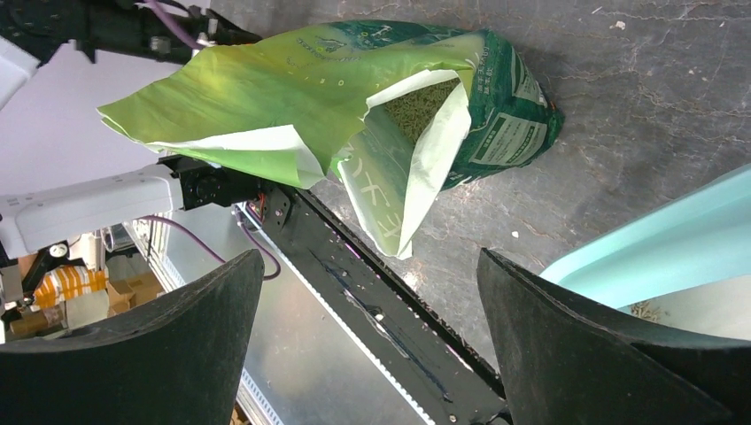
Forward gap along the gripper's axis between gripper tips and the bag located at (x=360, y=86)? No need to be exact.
13 centimetres ahead.

